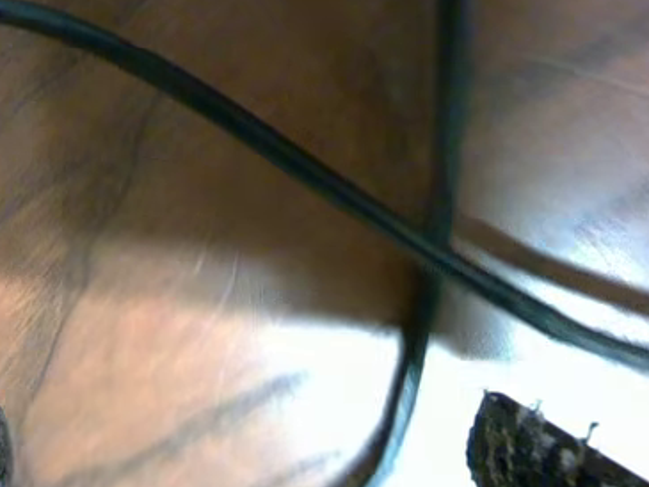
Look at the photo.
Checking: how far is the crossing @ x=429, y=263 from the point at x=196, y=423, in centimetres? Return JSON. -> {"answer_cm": 6.3}
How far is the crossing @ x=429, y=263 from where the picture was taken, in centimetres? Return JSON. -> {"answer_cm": 11.2}
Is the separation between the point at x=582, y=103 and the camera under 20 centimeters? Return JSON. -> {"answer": true}
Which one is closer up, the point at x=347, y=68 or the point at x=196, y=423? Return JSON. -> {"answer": "point at x=347, y=68"}
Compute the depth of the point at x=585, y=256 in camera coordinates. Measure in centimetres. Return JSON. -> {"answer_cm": 10.9}
